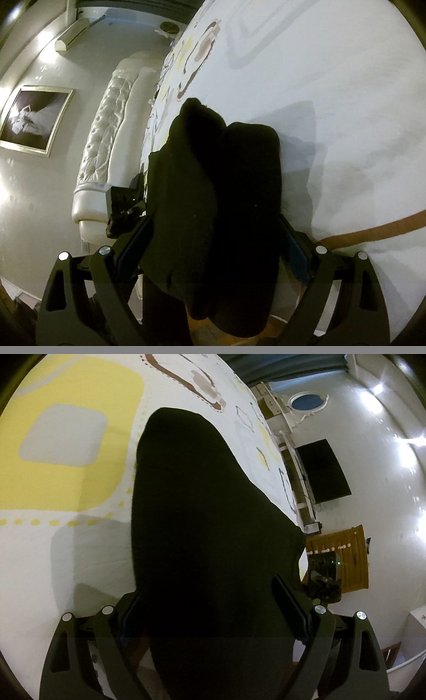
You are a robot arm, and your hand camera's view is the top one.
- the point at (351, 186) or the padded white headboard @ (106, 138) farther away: The padded white headboard @ (106, 138)
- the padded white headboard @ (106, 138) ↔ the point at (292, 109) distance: 1.463 metres
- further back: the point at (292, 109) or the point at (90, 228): The point at (90, 228)
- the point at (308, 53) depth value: 0.093 metres
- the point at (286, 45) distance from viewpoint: 0.113 metres
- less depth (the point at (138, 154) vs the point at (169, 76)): The point at (169, 76)
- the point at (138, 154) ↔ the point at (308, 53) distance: 1.288 metres
